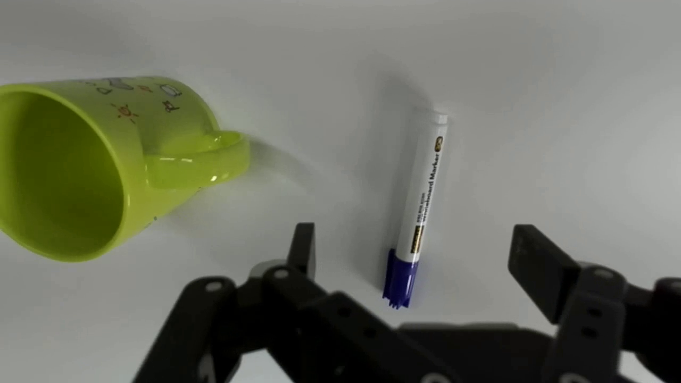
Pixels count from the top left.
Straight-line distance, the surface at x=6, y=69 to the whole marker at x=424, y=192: 30cm.
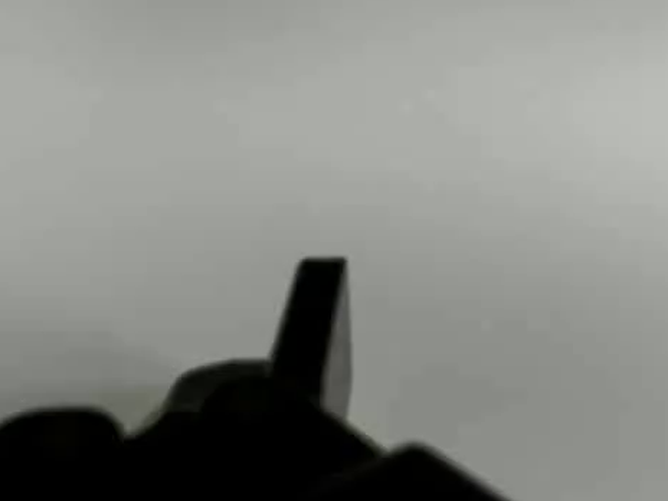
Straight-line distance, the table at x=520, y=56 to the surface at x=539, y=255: 10cm.
